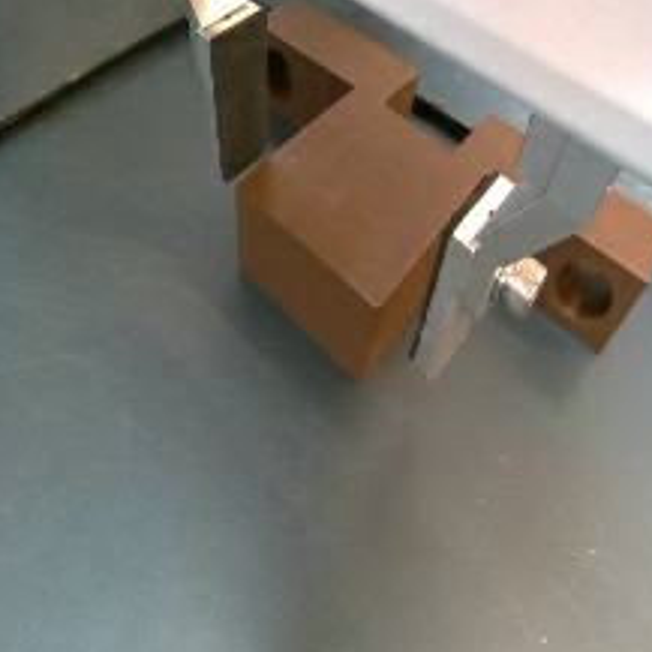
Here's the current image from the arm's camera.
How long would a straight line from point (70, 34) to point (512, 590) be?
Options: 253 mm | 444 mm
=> 253 mm
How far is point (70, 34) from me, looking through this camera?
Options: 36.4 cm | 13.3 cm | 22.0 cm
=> 22.0 cm
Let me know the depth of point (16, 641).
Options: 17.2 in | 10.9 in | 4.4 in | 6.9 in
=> 4.4 in
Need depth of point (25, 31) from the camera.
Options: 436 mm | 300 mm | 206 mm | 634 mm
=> 206 mm
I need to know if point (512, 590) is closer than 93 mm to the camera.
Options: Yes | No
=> No
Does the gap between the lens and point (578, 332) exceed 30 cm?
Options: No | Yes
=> No
